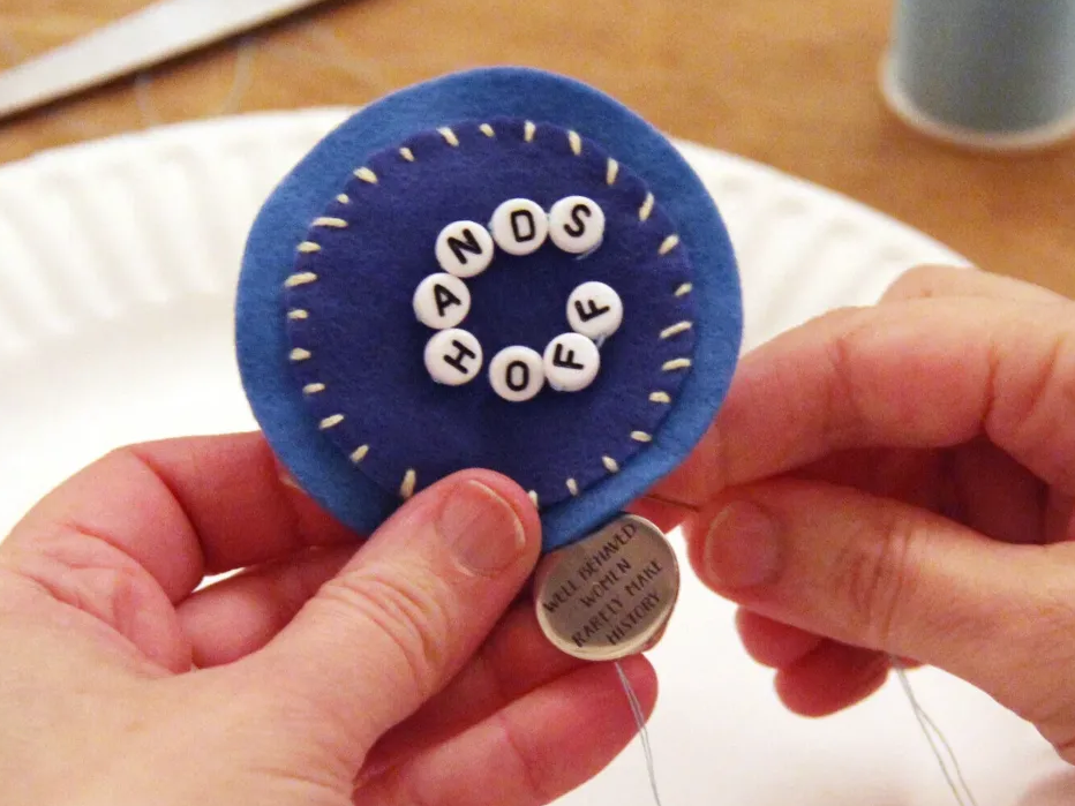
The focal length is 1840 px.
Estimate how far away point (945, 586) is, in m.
0.20
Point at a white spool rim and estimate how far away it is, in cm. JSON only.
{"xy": [997, 136], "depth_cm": 32.3}
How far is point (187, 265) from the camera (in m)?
0.29
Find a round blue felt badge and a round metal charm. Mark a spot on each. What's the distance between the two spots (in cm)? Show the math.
Round blue felt badge: pixel (490, 301), depth ~ 19.9 cm
Round metal charm: pixel (609, 592), depth ~ 20.5 cm
Difference in the image plane ~ 3.5 cm
Depth difference = 20.5 - 19.9 = 0.6 cm
Total distance = sqrt(difference in the image plane**2 + depth difference**2) = sqrt(3.5**2 + 0.6**2) = 3.6 cm
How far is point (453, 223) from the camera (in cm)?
19.7
